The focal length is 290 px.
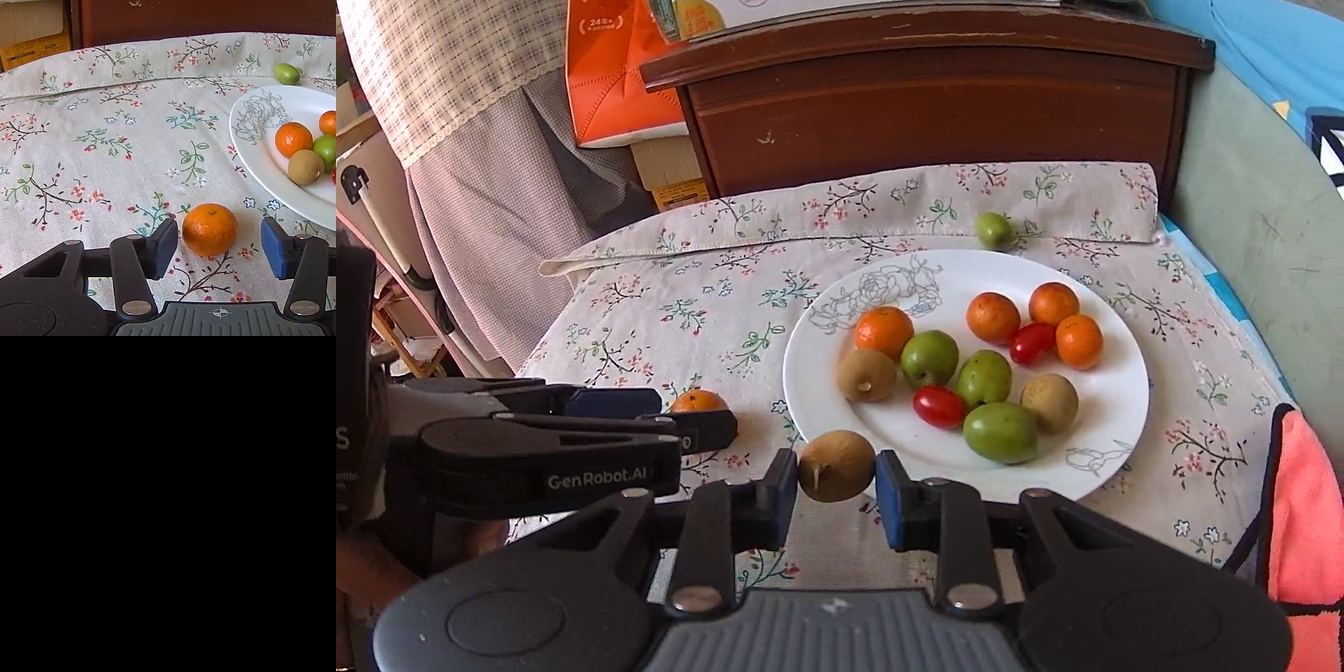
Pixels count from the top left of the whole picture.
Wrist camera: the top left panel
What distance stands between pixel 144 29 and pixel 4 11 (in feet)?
0.780

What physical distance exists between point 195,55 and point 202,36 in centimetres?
3.1

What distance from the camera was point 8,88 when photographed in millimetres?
267

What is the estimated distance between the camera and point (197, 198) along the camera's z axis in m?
0.204

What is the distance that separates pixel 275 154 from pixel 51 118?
0.687ft

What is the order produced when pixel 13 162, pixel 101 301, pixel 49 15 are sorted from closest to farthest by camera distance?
pixel 101 301
pixel 13 162
pixel 49 15

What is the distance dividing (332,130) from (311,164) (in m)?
0.076

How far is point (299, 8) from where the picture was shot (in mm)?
324

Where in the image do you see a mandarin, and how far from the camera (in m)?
(209, 229), 0.160 m

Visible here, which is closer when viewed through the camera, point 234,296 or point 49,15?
point 234,296

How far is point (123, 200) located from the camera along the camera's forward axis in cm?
20.1

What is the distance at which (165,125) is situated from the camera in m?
0.255

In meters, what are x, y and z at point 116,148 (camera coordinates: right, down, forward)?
(-0.042, -0.015, 0.232)

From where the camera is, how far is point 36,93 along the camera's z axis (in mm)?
275

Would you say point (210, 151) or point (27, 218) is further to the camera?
point (210, 151)

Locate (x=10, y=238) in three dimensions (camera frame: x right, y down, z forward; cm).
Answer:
(-11.1, 4.9, 17.3)

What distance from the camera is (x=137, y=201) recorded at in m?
0.201

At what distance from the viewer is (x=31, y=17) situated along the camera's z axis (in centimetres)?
36.0
